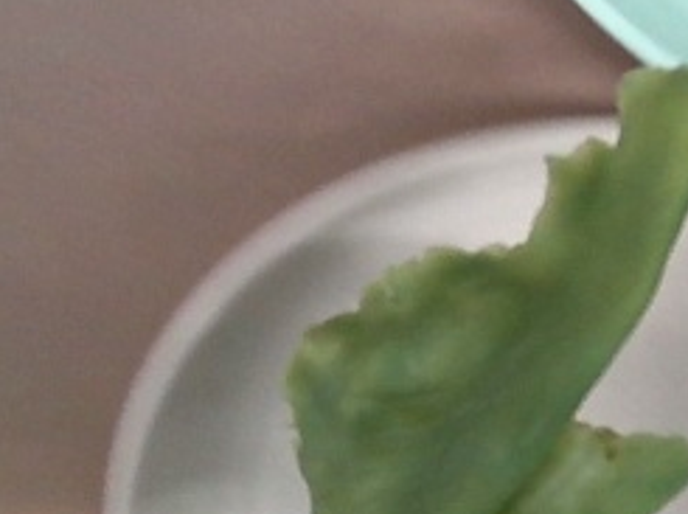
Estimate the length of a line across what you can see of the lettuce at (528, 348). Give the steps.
Real size ≈ 4.3 cm
Edges: (442, 248), (663, 503)
Size in the image = √((663 − 442)² + (503 − 248)²) = 337 px
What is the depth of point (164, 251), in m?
0.21
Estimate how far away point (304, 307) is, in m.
0.20
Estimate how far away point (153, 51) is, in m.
0.20
